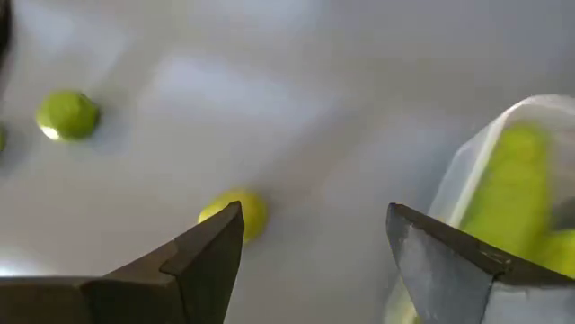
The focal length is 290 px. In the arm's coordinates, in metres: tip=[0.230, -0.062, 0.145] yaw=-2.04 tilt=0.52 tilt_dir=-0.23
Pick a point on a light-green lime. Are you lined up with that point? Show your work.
Light-green lime: pixel (66, 113)
Going straight down, the gripper lands at: (326, 213)
Error right in the picture ≈ -0.248 m
Error up in the picture ≈ 0.096 m
Picture right, in the arm's axes = (cos(yaw), sin(yaw)) = (cos(-2.04), sin(-2.04)) = (-0.452, -0.892)
Picture up, in the arm's axes = (-sin(yaw), cos(yaw)) = (0.892, -0.452)
Move = error right × picture right + error up × picture up = -0.248 × (-0.452, -0.892) + 0.096 × (0.892, -0.452) = (0.198, 0.178) m
Goal = tip + move = (0.230, -0.062) + (0.198, 0.178) = (0.428, 0.116) m
Length of the move = √(0.198² + 0.178²) = 0.266 m
Lined up (within 0.02 m)? 0.266 ≥ 0.02, so no
